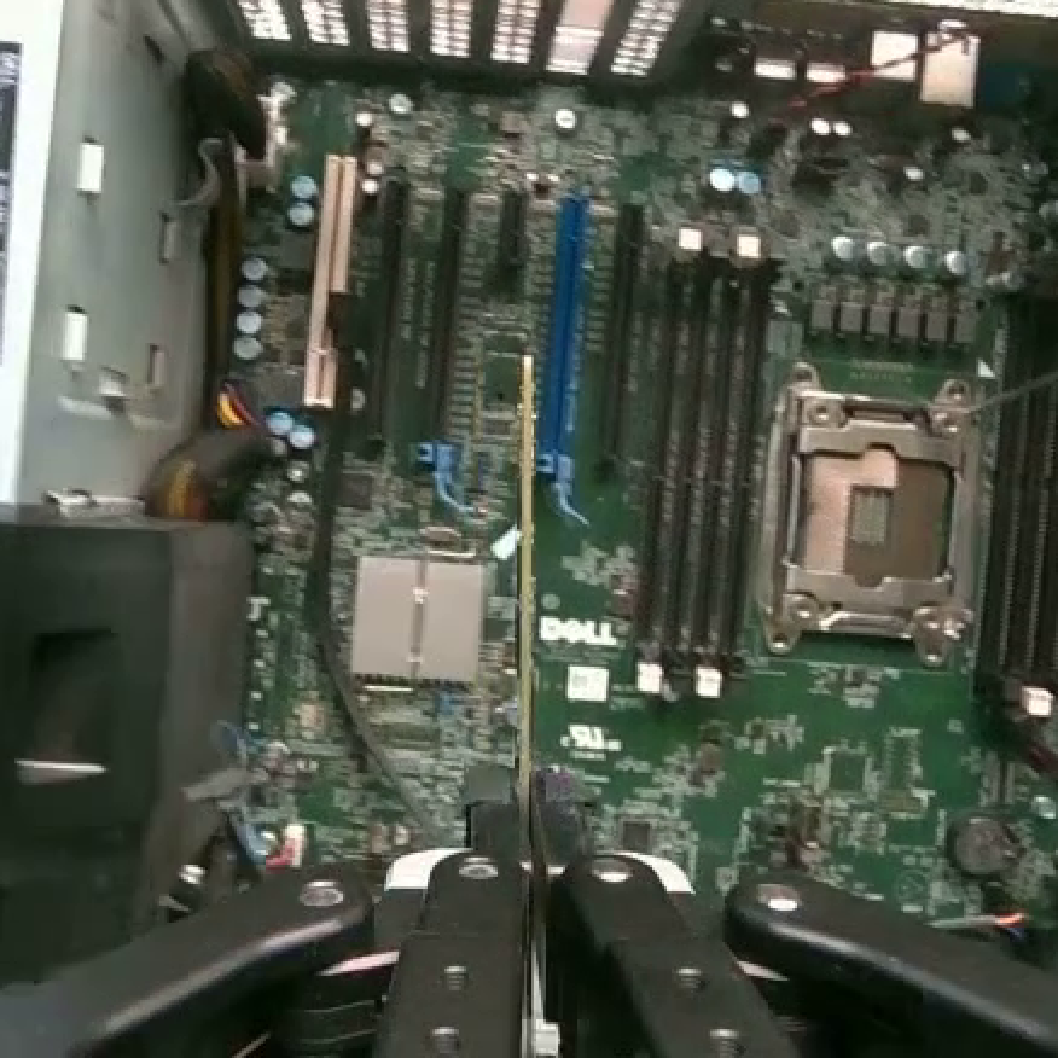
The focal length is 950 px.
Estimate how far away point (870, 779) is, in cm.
34.0
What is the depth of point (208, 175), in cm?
29.0
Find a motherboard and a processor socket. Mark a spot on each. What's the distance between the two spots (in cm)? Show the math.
Motherboard: at (810, 561), depth ≈ 33.6 cm
Processor socket: at (870, 515), depth ≈ 33.7 cm
Offset across the image ≈ 2.7 cm
Depth offset = 33.7 - 33.6 = 0.1 cm
Straight-line distance = √(offset across the image² + depth offset²) = √(2.7² + 0.1²) = 2.7 cm
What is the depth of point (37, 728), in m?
0.201
